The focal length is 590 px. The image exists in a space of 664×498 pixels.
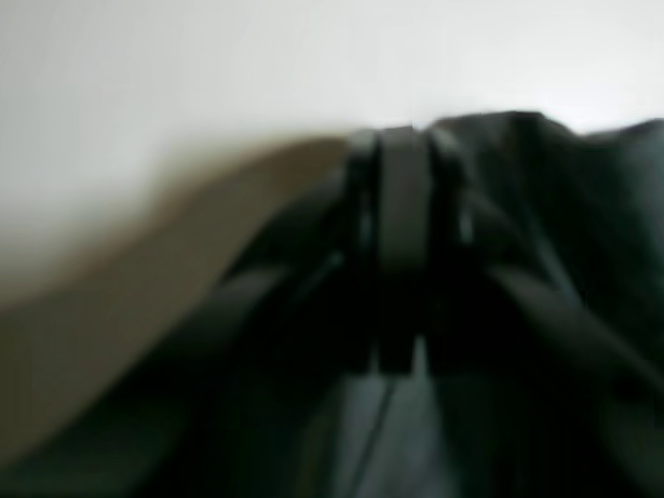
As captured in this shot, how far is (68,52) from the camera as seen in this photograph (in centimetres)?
10.7

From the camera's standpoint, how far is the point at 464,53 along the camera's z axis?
0.377 feet

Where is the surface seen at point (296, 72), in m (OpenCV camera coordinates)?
(-0.007, -0.034, 0.112)

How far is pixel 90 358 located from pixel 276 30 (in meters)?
0.070

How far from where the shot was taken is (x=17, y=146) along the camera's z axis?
0.108 m

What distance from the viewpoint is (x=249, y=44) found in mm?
110

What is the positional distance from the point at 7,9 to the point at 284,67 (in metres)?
0.049

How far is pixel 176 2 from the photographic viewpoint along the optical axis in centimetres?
10.9

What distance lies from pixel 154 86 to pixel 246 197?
0.086ft

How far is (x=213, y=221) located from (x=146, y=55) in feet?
0.108

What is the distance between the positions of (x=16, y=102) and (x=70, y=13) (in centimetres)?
1.8

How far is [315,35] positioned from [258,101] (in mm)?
17

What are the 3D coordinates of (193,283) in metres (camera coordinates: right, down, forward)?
(-0.026, 0.006, 0.115)

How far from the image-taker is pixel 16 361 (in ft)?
0.370

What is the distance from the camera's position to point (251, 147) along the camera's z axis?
0.114 m

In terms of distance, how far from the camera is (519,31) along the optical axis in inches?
4.56

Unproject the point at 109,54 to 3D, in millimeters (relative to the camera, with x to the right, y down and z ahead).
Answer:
(-40, -35, 108)

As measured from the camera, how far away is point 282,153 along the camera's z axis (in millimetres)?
115
